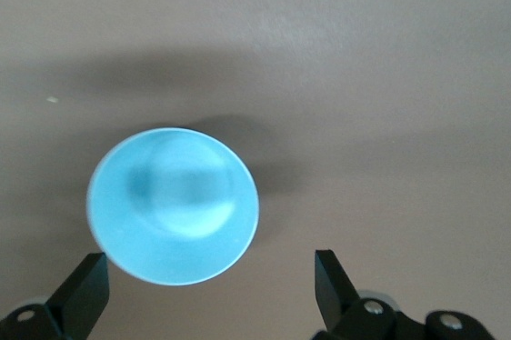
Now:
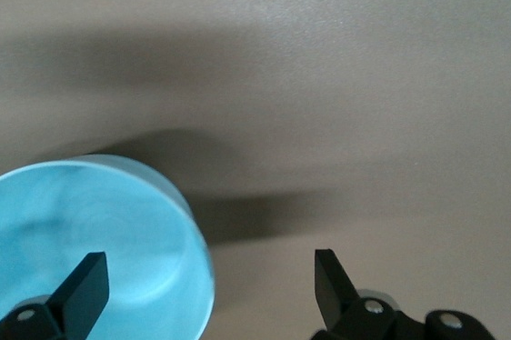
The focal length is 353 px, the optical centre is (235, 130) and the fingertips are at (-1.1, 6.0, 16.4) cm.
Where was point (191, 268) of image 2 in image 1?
[238, 211]
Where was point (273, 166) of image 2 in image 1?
[296, 142]
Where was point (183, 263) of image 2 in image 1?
[231, 209]
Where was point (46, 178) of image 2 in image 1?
[153, 141]
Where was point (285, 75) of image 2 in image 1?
[304, 79]
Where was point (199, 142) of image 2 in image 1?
[246, 124]
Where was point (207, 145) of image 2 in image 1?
[251, 126]
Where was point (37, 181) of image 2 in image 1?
[148, 142]
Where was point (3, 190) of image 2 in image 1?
[130, 147]
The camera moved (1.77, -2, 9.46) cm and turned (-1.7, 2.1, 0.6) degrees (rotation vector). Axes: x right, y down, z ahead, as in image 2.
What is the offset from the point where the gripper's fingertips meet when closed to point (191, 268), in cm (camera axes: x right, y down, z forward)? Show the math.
Same point in image 1: (238, 211)
Lens distortion: small
With the camera's turn undone = (238, 211) rotated by (1.7, -2.1, -0.6) degrees = (226, 200)
Parallax in y = 200 - 268 = -68 px
Pixels from centre = 200 - 130 = 70 px
Depth = (focal length × move down - pixels from centre × move ahead) / parallax = (353 × (-2) - 70 × 9.46) / (-68) = (-706 - 662.2) / (-68) = -1368.2 / (-68) = 20.1 cm
Right of the camera = (x - centre x) × depth / focal length = (191 - 235) × 20.1 / 353 = -2.5 cm
Down from the camera = (y - centre y) × depth / focal length = (268 - 130) × 20.1 / 353 = 7.9 cm
From the fingertips = (right, down, depth) - fingertips = (-2.5, 7.9, 20.1) - (-1.1, 6.0, 16.4) = (-1.4, 1.9, 3.7) cm
Would closing now pinch that exact spot? no
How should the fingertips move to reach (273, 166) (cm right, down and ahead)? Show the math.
Same point in image 1: (296, 142)
Lens distortion: small
With the camera's turn undone = (296, 142) rotated by (1.7, -2.1, -0.6) degrees = (283, 131)
Parallax in y = 131 - 166 = -35 px
Pixels from centre = 131 - 130 = 1 px
Depth = (focal length × move down - pixels from centre × move ahead) / parallax = (353 × (-2) - 1 × 9.46) / (-35) = (-706 - 9.46) / (-35) = -715.46 / (-35) = 20.4 cm
Right of the camera = (x - centre x) × depth / focal length = (273 - 235) × 20.4 / 353 = 2.2 cm
Down from the camera = (y - centre y) × depth / focal length = (166 - 130) × 20.4 / 353 = 2.1 cm
From the fingertips = (right, down, depth) - fingertips = (2.2, 2.1, 20.4) - (-1.1, 6.0, 16.4) = (3.3, -3.9, 4.0) cm
Would closing now pinch that exact spot? no
